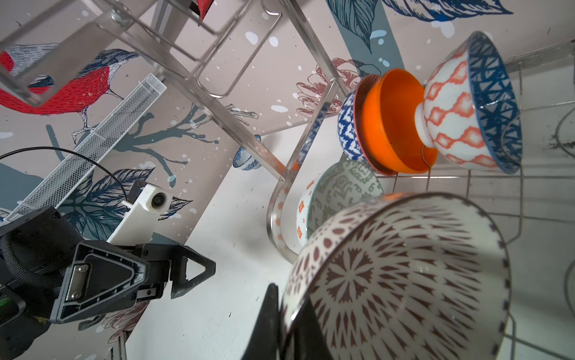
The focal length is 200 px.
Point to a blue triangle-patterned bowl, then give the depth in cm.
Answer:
(460,124), 15.4 cm

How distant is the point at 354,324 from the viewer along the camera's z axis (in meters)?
0.125

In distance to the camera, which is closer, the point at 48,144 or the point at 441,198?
the point at 441,198

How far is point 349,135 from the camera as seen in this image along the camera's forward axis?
0.735ft

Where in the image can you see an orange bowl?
[391, 124]

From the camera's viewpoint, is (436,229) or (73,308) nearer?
(436,229)

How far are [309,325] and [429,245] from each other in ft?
0.289

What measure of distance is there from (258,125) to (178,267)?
584 millimetres

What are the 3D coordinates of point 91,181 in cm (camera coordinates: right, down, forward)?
(-55.9, 1.3, 57.7)

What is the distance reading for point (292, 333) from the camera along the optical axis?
6.5 cm

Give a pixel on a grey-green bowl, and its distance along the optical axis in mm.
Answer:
[345, 190], 244 mm

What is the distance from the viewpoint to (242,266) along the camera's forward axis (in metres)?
0.425

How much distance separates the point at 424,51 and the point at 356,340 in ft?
1.442

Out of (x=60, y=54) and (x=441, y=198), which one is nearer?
(x=441, y=198)

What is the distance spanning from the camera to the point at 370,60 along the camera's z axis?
419mm

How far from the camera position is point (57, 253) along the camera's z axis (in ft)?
0.796

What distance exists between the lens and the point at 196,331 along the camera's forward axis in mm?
407

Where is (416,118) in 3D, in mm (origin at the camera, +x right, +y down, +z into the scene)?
(131, -56, 203)

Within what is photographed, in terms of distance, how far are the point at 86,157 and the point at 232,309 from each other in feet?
1.766

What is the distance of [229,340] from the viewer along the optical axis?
342mm
